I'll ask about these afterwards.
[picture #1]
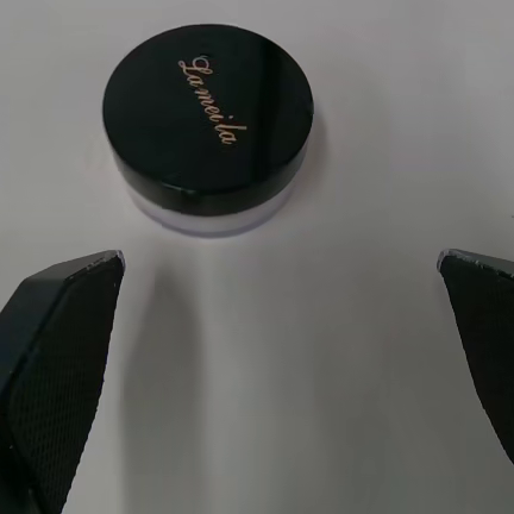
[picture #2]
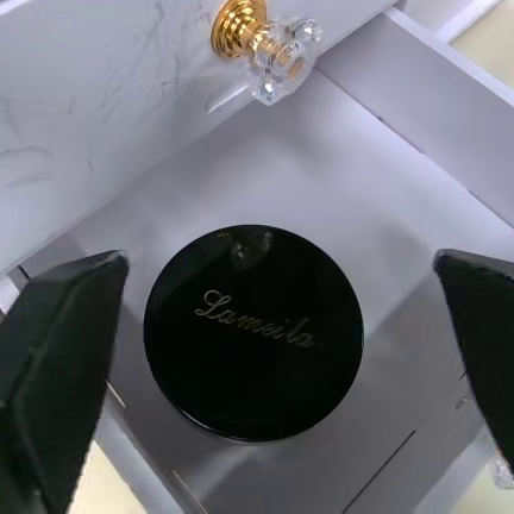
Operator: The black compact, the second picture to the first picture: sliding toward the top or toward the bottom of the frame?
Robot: toward the top
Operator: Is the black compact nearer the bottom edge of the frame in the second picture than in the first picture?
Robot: yes
